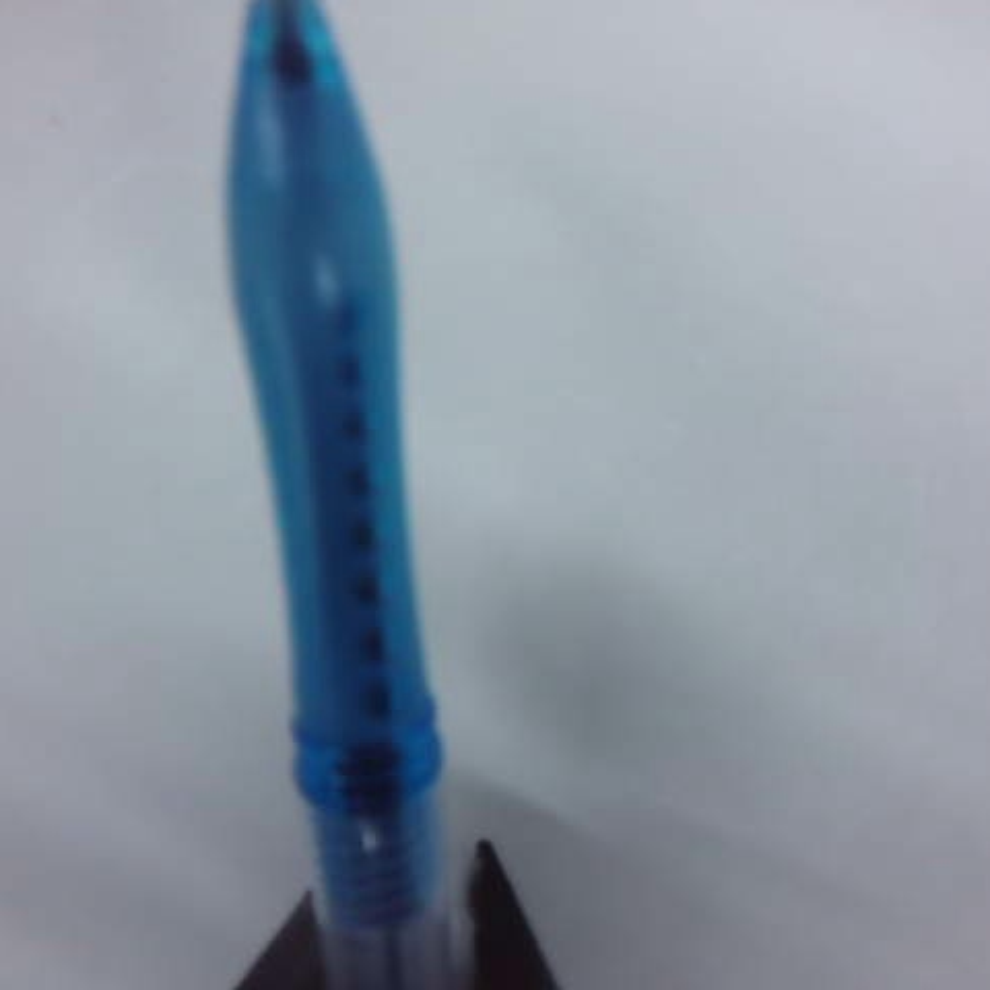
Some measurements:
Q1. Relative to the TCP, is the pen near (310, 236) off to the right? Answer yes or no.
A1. no

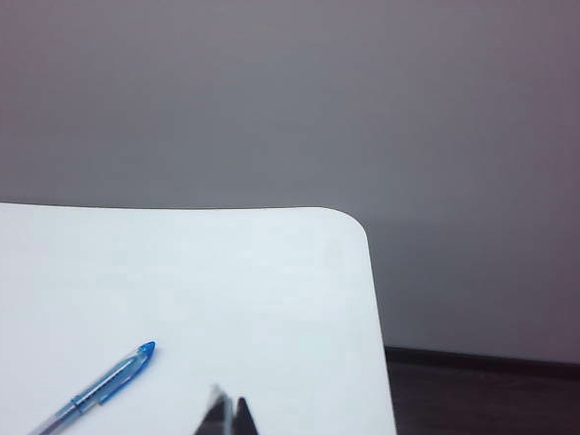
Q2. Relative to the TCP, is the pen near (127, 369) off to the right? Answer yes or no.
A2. no

